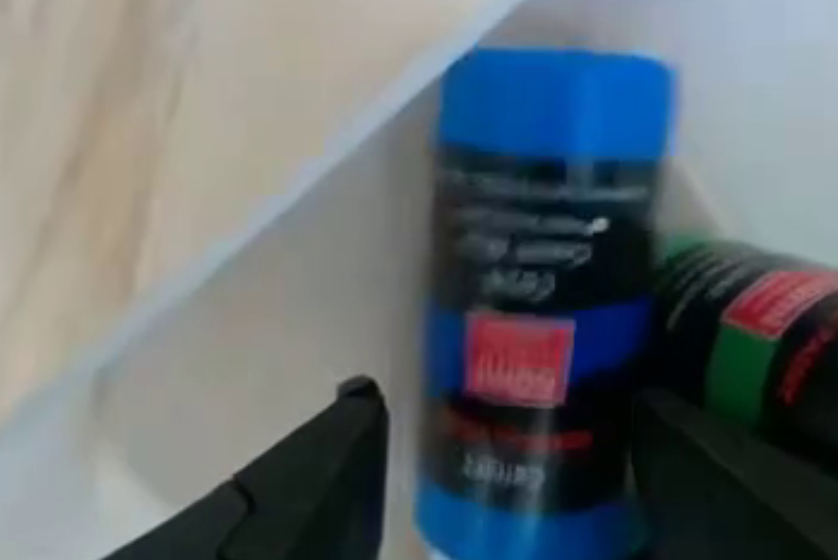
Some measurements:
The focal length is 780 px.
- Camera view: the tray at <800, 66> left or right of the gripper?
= right
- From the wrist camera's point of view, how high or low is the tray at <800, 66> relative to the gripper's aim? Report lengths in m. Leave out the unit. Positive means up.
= 0.047
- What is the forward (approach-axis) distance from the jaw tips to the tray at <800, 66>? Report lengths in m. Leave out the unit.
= 0.012
